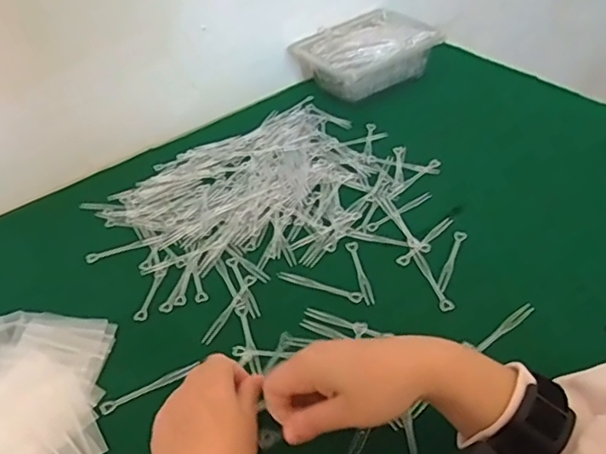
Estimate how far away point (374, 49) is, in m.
0.78
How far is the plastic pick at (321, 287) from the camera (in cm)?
56.6
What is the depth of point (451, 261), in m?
0.57
